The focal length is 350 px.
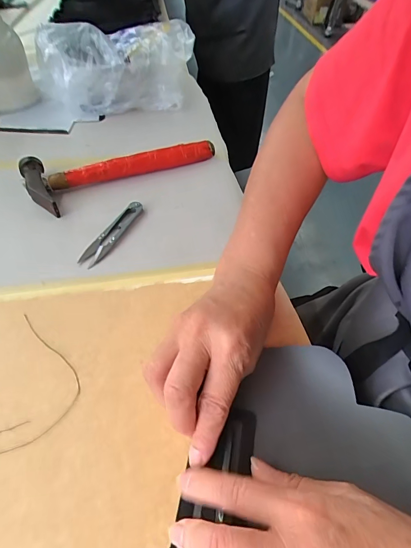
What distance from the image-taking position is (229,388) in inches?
9.20

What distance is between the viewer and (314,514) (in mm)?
185

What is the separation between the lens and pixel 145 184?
0.458 m

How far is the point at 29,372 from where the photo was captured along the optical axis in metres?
0.286

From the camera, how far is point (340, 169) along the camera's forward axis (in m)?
0.315

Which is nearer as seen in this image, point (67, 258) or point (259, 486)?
point (259, 486)

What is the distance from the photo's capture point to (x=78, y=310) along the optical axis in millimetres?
325

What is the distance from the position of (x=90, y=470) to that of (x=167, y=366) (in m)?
0.088

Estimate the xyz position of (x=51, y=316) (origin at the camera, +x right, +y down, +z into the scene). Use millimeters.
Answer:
(-140, 38, 320)

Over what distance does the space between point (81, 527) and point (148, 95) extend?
1.807ft

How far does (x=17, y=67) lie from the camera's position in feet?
1.751

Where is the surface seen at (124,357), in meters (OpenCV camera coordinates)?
(-0.069, 0.071, 0.299)

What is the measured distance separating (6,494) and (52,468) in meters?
0.030

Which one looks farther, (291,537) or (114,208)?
(114,208)

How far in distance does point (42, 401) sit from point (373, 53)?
1.194 ft

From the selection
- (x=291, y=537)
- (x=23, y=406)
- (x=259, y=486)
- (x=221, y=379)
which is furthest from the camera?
(x=23, y=406)

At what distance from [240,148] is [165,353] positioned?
1.432 meters

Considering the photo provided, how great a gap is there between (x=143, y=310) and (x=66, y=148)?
353 millimetres

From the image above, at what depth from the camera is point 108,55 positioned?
50.1 cm

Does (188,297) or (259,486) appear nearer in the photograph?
(259,486)

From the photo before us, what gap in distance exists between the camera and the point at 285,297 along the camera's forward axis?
0.352 m

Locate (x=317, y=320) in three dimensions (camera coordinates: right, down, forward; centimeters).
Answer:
(14.3, 5.9, 45.1)

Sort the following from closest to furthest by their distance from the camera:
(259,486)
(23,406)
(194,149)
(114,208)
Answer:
(259,486), (23,406), (114,208), (194,149)
